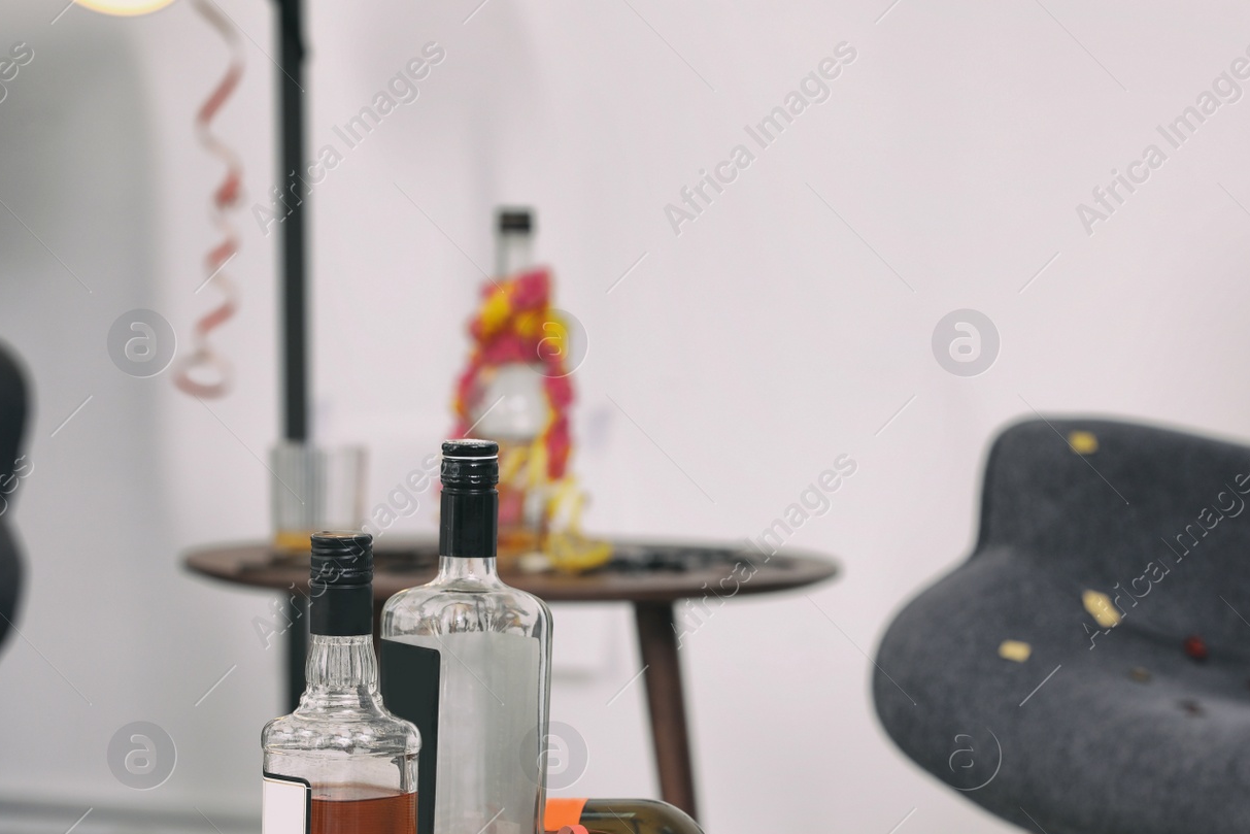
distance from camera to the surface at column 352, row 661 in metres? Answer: 1.23
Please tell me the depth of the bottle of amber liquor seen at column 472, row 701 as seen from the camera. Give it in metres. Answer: 1.29
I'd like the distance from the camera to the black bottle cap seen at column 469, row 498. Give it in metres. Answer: 1.26
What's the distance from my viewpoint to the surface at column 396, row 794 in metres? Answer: 1.22
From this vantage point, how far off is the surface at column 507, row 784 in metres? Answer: 1.29
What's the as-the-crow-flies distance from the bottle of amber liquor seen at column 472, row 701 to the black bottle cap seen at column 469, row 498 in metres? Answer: 0.12
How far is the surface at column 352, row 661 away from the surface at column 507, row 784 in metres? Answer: 0.12
